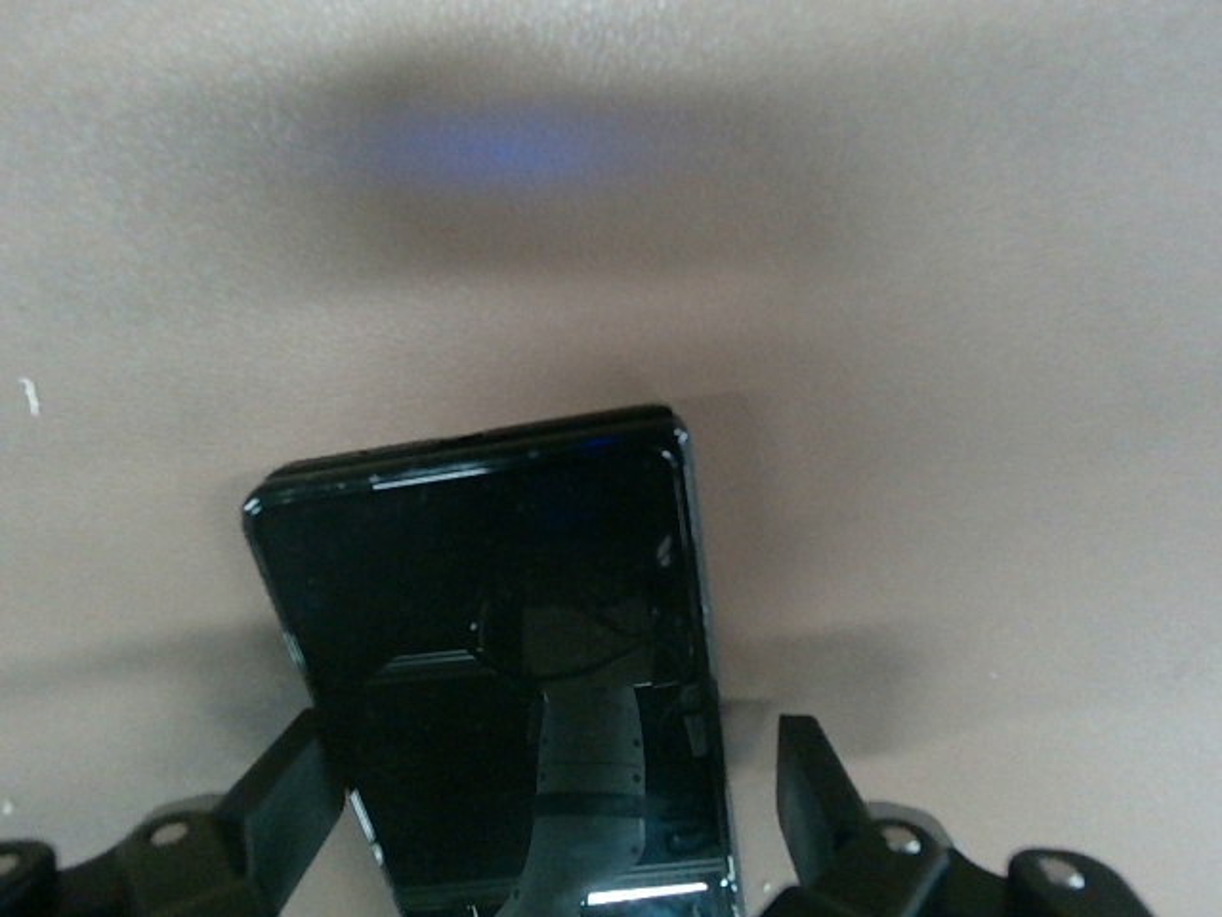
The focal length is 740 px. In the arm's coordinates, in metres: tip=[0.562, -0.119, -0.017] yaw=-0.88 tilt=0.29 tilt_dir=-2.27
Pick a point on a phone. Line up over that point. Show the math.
Phone: at (497, 575)
Spot straight below the gripper: (567, 730)
Offset right in the image ≈ -0.010 m
Offset up in the image ≈ 0.054 m
Image right, in the arm's axes = (cos(yaw), sin(yaw)) = (cos(-0.88), sin(-0.88)) = (0.637, -0.771)
Image up, in the arm's axes = (-sin(yaw), cos(yaw)) = (0.771, 0.637)
Move = offset right × image right + offset up × image up = -0.010 × (0.637, -0.771) + 0.054 × (0.771, 0.637) = (0.035, 0.042) m
New position = tip + move = (0.562, -0.119) + (0.035, 0.042) = (0.597, -0.077) m
Distance to move = √(0.035² + 0.042²) = 0.055 m
Lined up before the move (within 0.02 m)? 0.055 ≥ 0.02, so no
